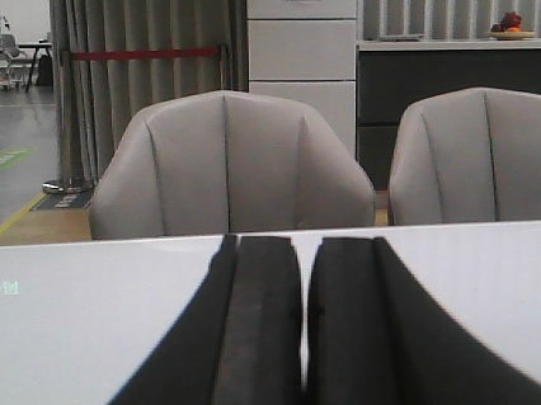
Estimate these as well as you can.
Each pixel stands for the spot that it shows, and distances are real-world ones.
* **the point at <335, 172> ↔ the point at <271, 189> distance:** 131 millimetres
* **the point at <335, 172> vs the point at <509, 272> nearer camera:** the point at <509, 272>
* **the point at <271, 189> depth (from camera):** 1166 millimetres
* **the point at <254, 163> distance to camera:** 1170 millimetres
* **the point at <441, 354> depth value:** 79 millimetres
